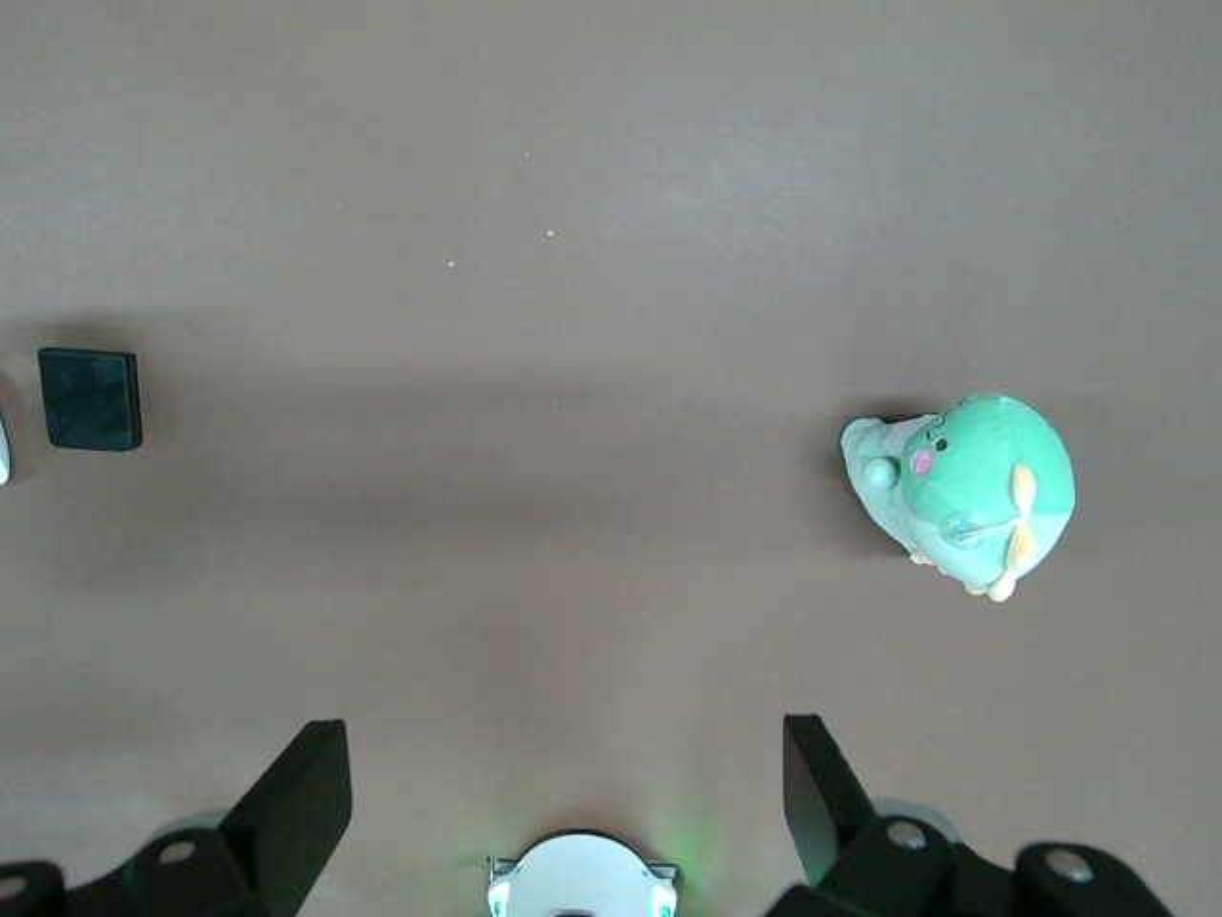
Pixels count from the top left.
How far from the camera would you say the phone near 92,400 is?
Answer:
It's about 61 cm away.
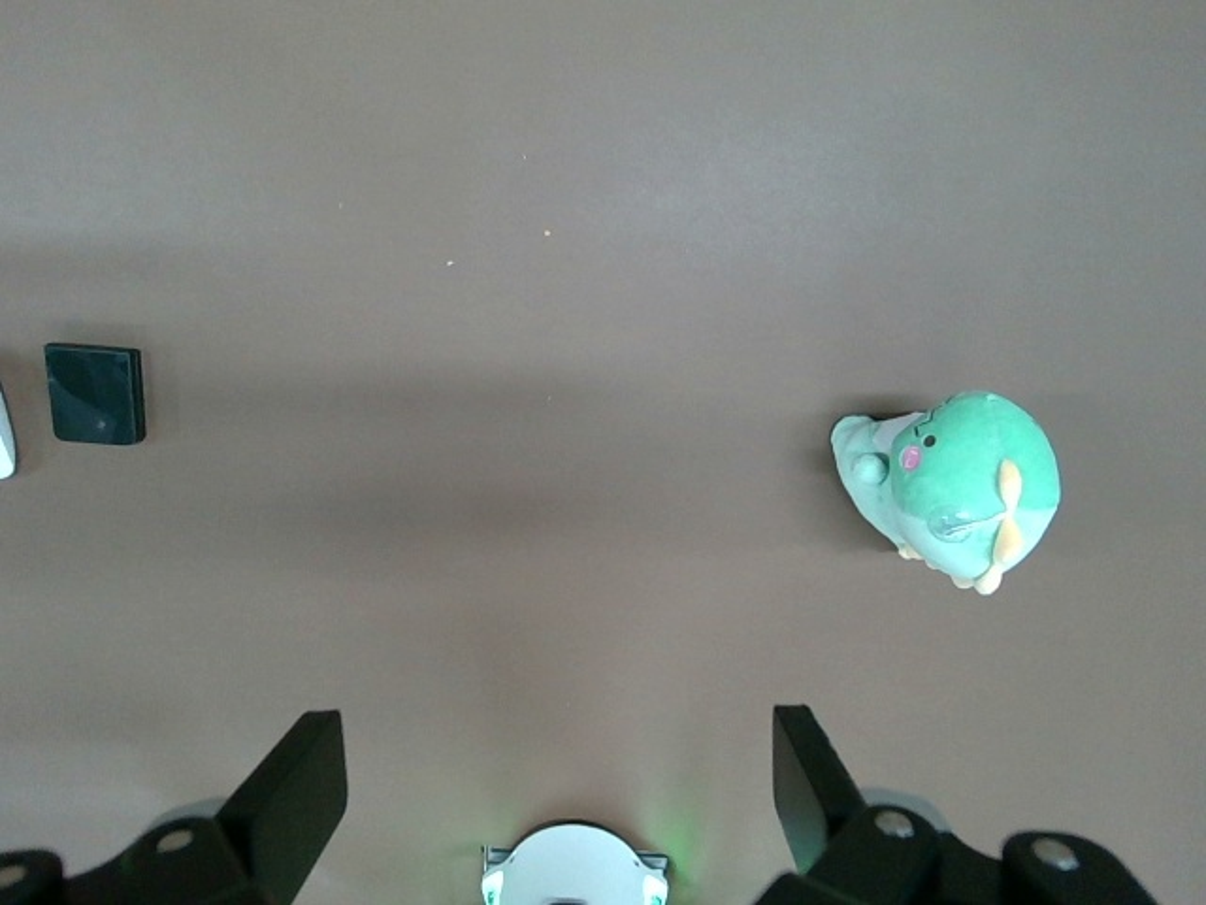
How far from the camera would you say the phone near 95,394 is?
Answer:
It's about 61 cm away.
